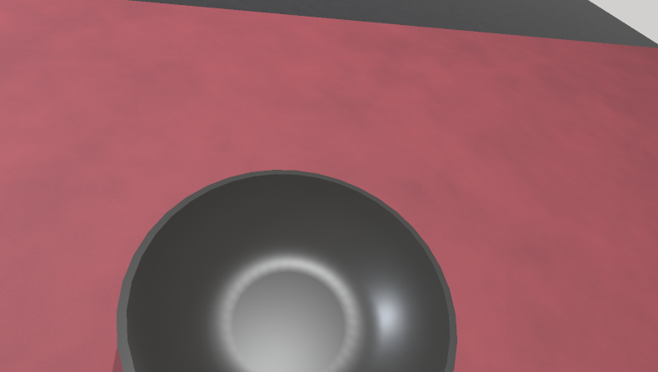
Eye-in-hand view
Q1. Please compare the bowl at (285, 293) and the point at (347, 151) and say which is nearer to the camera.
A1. The bowl at (285, 293).

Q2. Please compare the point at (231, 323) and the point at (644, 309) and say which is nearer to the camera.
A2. The point at (231, 323).

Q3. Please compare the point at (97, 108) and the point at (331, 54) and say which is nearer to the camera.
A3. The point at (97, 108).

